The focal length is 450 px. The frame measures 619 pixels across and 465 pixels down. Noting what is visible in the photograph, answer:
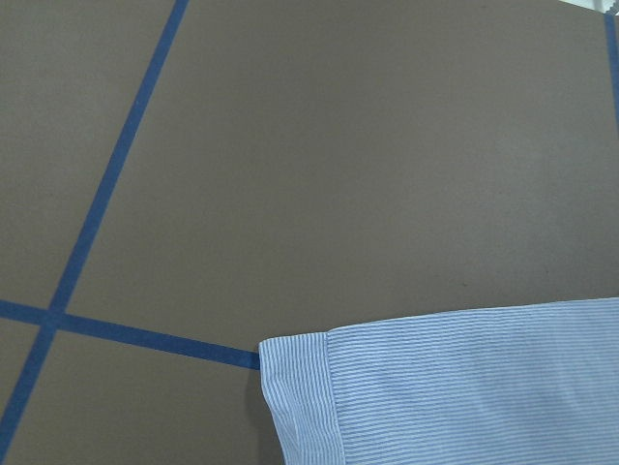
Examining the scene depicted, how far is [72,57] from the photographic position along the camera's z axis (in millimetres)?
336

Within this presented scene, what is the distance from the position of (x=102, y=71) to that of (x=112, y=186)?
0.10 meters

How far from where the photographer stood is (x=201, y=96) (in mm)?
341

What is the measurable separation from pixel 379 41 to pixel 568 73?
178mm

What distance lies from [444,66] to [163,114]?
238mm

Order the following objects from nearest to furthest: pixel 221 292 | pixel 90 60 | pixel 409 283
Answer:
pixel 221 292
pixel 409 283
pixel 90 60

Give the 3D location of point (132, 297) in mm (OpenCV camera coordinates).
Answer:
(-110, 39, 280)

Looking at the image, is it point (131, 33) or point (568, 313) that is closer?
point (568, 313)

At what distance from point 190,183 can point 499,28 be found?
0.32 m

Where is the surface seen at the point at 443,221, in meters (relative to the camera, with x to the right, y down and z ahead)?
(0.099, -0.010, 0.334)

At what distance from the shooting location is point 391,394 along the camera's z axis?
10.98 inches

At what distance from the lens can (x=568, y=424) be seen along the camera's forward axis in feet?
0.95

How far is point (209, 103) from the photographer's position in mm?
340

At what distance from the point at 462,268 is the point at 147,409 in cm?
22.6

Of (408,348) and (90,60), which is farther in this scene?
(90,60)

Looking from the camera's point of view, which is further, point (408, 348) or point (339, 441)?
point (408, 348)

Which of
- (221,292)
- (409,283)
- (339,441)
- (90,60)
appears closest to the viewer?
(339,441)

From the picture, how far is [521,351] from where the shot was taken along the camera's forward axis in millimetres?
302

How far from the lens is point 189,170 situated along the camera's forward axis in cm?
31.7

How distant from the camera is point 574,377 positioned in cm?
30.3

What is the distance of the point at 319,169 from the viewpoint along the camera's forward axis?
0.33m

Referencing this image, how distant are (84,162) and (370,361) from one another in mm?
233

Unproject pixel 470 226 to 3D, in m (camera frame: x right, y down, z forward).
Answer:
(0.120, -0.007, 0.336)
